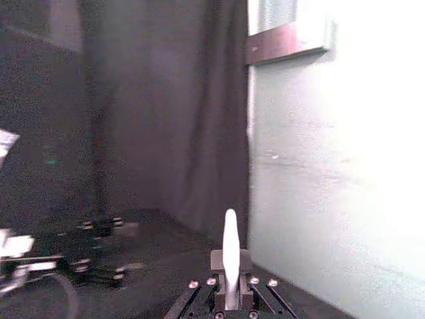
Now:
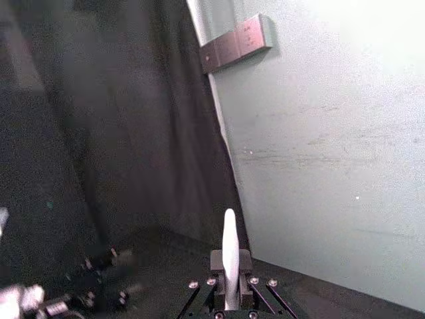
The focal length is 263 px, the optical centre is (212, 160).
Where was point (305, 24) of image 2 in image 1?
[372, 33]
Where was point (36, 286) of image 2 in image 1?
[26, 236]
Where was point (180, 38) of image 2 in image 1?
[230, 21]
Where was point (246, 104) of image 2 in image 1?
[283, 105]
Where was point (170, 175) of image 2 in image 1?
[185, 160]
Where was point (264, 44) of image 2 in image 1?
[321, 45]
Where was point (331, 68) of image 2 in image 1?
[390, 86]
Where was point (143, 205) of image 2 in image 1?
[150, 184]
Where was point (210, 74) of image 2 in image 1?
[253, 66]
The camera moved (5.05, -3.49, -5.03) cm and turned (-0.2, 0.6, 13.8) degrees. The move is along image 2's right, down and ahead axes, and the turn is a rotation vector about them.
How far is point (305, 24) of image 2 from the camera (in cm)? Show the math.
In image 1: (372, 33)
Lens distortion: small
With the camera's turn undone = (372, 33) rotated by (0.2, -0.6, -13.8) degrees = (334, -1)
Disparity in x = 334 - 305 = 29 px
Pixels from centre = 334 - 212 = 122 px
Depth = (focal length * move right - pixels from centre * move ahead) / disparity = (263 * 5.05 - 122 * (-5.03)) / 29 = (1328.15 - (-613.66)) / 29 = 1941.81 / 29 = 67.0 cm
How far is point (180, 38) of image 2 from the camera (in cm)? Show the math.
In image 1: (230, 21)
Lens distortion: small
With the camera's turn undone = (230, 21) rotated by (0.2, -0.6, -13.8) degrees = (193, 20)
Disparity in y = 20 - 38 = -18 px
Pixels from centre = 20 - 160 = -140 px
Depth = (focal length * move down - pixels from centre * move ahead) / disparity = (263 * (-3.49) - (-140) * (-5.03)) / (-18) = (-917.87 - 704.2) / (-18) = -1622.07 / (-18) = 90.1 cm
